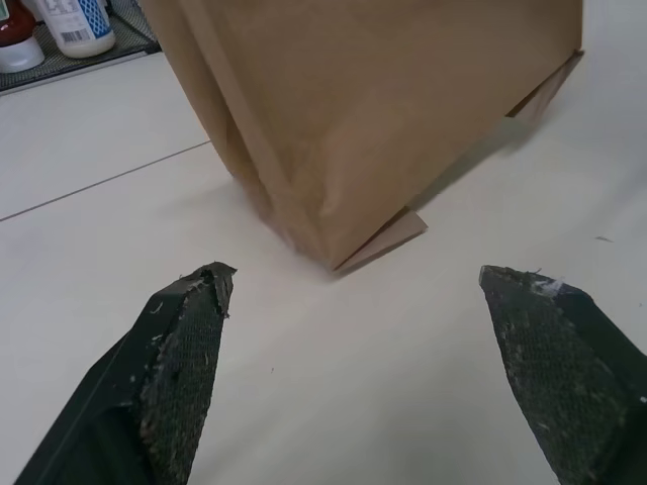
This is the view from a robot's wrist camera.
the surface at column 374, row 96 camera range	17 centimeters
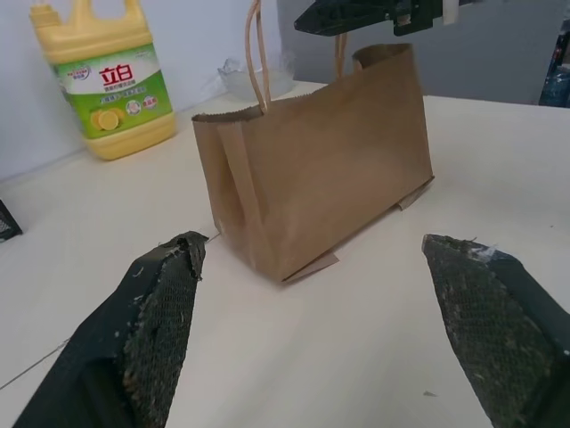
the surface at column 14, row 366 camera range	26 centimeters
